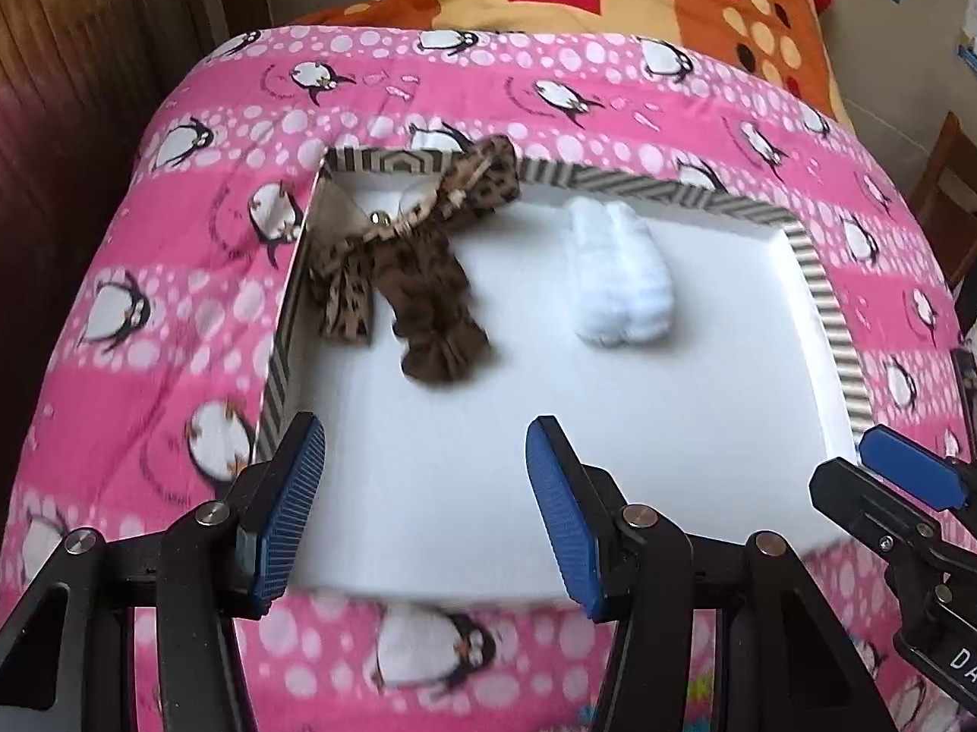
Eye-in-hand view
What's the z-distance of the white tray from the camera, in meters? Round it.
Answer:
0.21
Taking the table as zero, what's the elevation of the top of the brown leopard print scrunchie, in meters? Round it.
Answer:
0.04
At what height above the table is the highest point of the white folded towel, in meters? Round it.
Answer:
0.03
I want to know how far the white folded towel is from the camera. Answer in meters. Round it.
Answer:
0.21
